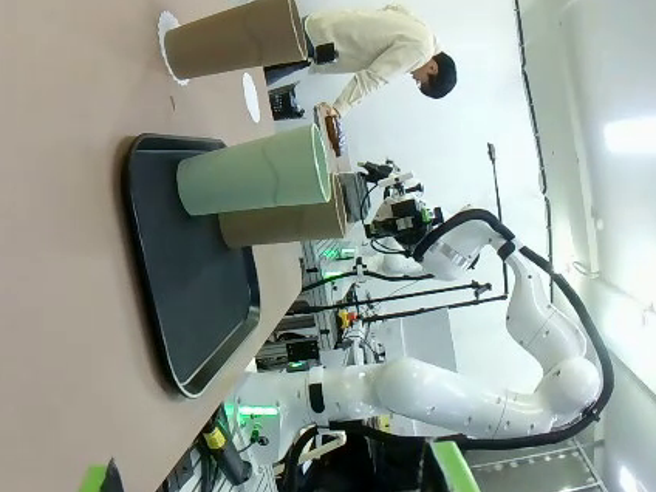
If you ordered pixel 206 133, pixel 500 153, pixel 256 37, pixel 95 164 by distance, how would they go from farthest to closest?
pixel 500 153 → pixel 206 133 → pixel 256 37 → pixel 95 164

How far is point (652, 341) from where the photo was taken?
3.35 metres

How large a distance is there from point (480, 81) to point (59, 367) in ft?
11.81

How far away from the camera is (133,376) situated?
43.7cm

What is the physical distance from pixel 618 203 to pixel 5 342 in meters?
4.08

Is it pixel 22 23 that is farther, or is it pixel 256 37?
pixel 256 37

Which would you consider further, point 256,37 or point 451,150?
point 451,150

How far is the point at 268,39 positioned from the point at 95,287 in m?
0.35

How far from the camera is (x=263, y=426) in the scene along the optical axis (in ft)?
3.35

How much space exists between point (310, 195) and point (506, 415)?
0.66 metres

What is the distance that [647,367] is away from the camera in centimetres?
340.7

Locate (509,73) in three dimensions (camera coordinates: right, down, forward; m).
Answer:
(1.223, -1.149, 3.509)

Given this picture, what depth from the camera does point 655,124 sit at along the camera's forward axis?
3.08m

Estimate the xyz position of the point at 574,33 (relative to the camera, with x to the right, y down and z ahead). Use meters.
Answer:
(1.931, -1.646, 3.867)

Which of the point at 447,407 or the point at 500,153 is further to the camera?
the point at 500,153

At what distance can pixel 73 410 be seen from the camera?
0.34m

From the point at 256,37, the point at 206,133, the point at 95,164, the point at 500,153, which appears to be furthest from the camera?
the point at 500,153

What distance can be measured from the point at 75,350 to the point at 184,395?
6.52 inches

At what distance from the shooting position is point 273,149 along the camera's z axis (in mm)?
561

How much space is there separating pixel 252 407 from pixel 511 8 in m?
3.34

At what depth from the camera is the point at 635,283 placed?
3522 mm

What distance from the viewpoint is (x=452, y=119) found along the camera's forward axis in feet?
11.78

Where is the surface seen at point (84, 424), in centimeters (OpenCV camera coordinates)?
(-16.8, 12.4, 35.0)
